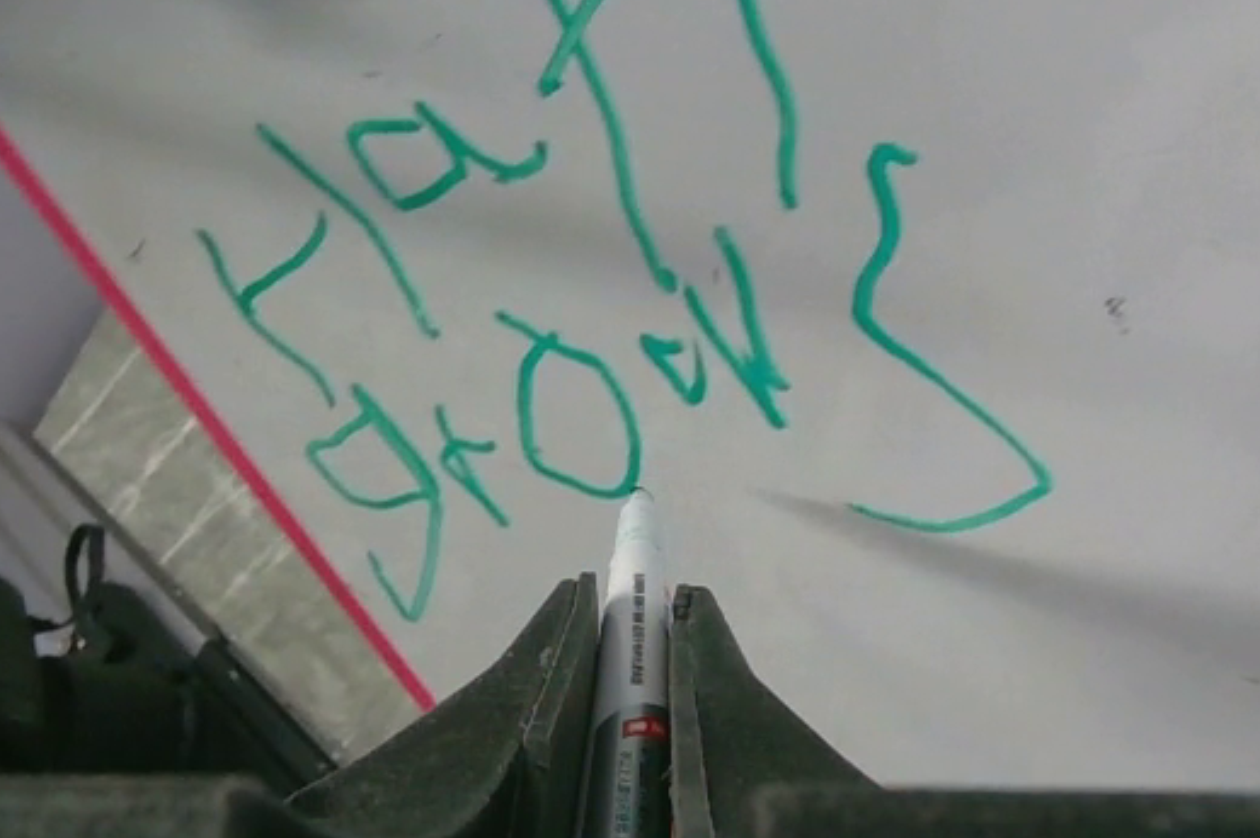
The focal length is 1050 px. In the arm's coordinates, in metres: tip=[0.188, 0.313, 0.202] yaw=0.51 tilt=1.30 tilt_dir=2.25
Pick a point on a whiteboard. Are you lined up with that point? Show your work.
Whiteboard: at (1077, 248)
Spot straight below the gripper: (921, 721)
Gap right in the picture ~ 0.061 m
Gap up in the picture ~ 0.058 m
Picture right, in the arm's axes = (cos(yaw), sin(yaw)) = (cos(0.51), sin(0.51)) = (0.873, 0.488)
Picture up, in the arm's axes = (-sin(yaw), cos(yaw)) = (-0.488, 0.873)
Move = gap right * picture right + gap up * picture up = 0.061 * (0.873, 0.488) + 0.058 * (-0.488, 0.873) = (0.025, 0.080) m
Target = tip + move = (0.188, 0.313) + (0.025, 0.080) = (0.213, 0.393) m
Length of the move = sqrt(0.025**2 + 0.080**2) = 0.084 m
Lined up (within 0.02 m)? 0.084 >= 0.02, so no
